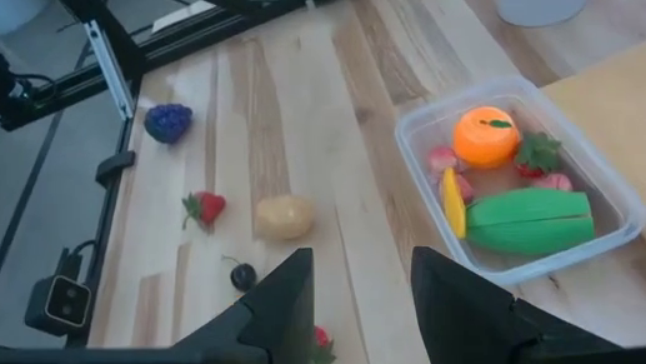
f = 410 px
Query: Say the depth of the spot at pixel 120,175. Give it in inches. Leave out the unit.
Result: 21.4
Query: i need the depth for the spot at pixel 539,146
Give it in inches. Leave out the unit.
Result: 12.4
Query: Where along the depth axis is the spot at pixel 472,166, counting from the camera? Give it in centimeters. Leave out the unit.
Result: 35.0
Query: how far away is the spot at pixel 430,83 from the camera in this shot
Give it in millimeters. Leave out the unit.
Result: 455
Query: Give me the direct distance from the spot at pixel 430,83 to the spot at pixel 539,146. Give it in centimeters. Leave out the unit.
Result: 16.9
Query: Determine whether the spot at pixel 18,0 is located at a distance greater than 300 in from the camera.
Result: no
